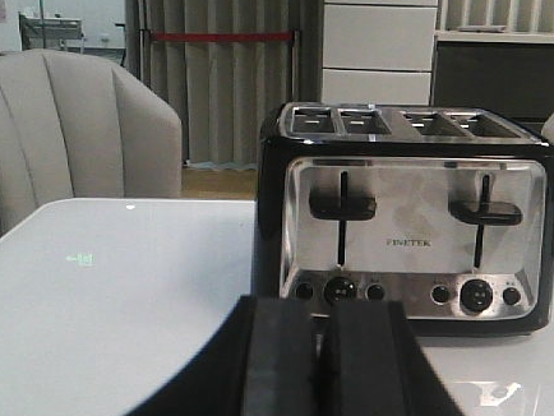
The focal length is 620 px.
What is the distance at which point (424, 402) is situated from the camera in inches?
3.36

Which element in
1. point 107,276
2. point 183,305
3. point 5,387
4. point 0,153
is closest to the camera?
point 5,387

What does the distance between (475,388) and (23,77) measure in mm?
1372

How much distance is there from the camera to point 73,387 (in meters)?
0.474

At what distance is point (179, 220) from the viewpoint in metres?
0.841

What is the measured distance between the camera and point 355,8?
11.623 ft

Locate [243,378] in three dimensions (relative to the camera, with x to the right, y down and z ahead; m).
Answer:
(-0.005, 0.024, 0.090)

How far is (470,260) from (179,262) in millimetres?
330

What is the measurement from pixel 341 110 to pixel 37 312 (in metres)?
0.353

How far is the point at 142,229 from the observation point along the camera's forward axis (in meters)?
0.807

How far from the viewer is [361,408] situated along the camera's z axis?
0.083 meters

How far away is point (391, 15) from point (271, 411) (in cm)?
368.3

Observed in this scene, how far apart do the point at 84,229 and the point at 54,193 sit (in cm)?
88.1

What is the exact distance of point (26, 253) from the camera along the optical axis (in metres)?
0.728

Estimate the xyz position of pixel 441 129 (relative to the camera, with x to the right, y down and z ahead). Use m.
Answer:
(0.158, -0.076, 0.593)

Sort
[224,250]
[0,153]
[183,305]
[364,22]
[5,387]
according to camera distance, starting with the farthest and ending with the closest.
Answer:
[364,22] > [0,153] > [224,250] > [183,305] > [5,387]

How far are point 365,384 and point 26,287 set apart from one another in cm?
61.1

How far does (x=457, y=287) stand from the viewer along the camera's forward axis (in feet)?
1.685

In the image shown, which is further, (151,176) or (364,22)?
(364,22)

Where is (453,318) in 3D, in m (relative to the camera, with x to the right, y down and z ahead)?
(0.147, 0.092, 0.512)

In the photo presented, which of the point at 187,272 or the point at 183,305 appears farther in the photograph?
the point at 187,272

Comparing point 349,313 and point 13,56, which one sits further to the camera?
point 13,56

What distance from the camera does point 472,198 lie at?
1.619 feet
